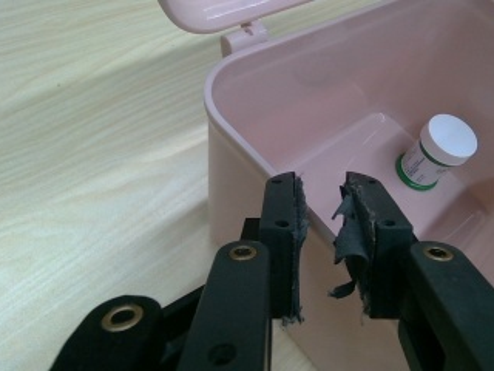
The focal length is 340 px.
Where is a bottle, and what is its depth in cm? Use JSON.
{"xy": [443, 147], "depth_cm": 24.0}
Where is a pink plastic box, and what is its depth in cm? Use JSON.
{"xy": [323, 98], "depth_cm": 22.7}
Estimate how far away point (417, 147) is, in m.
0.263
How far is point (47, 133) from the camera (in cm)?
23.7
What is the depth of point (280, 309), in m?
0.078
